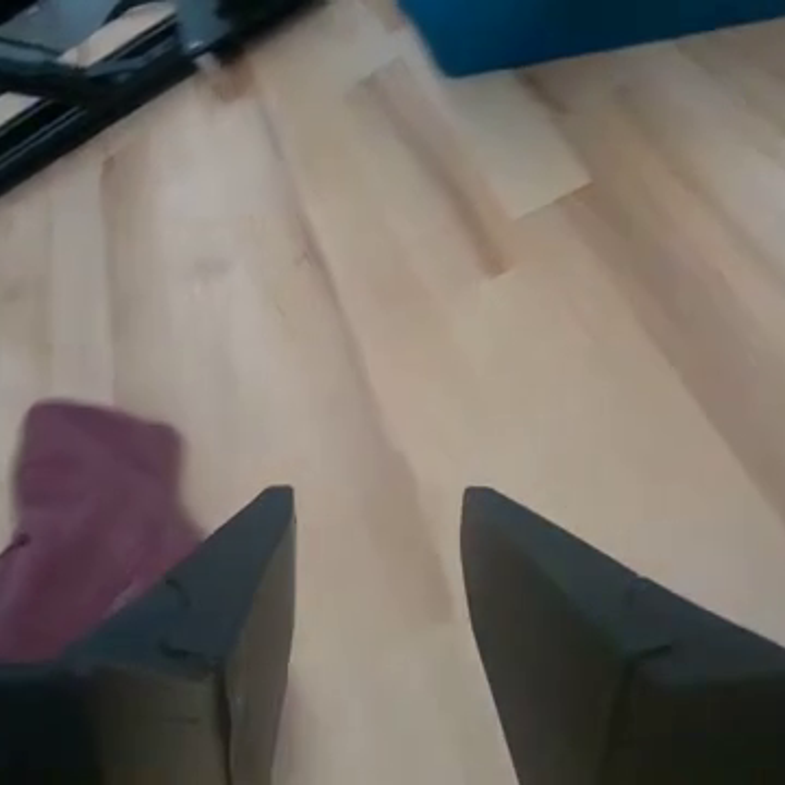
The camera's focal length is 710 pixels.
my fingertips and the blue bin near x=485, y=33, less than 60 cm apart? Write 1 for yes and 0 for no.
1
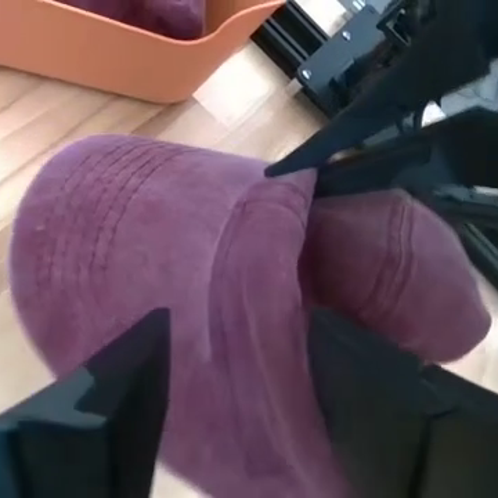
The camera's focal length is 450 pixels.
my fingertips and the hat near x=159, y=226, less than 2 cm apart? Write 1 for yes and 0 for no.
0
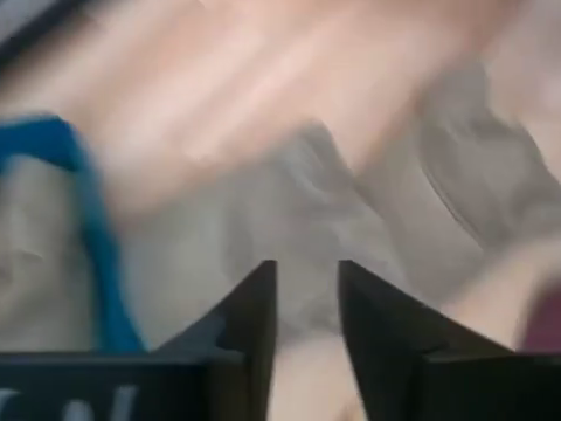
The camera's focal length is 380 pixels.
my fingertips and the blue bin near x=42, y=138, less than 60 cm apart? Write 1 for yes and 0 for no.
1
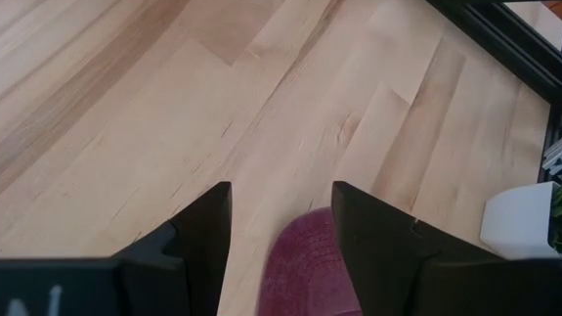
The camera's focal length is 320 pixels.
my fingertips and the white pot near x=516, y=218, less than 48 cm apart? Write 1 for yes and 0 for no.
1
